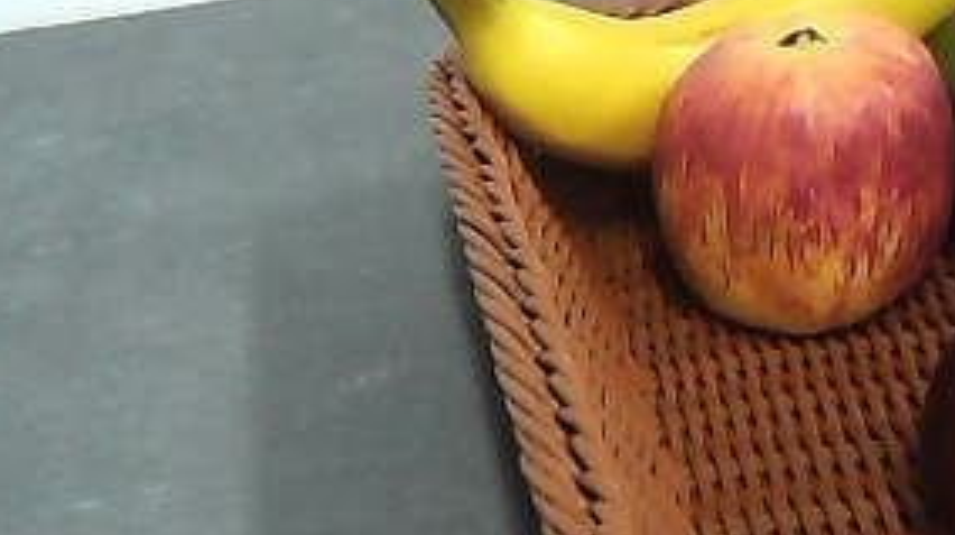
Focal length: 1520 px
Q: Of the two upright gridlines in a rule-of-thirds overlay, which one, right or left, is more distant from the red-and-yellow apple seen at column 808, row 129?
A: left
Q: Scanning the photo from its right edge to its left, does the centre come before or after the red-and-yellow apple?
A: after
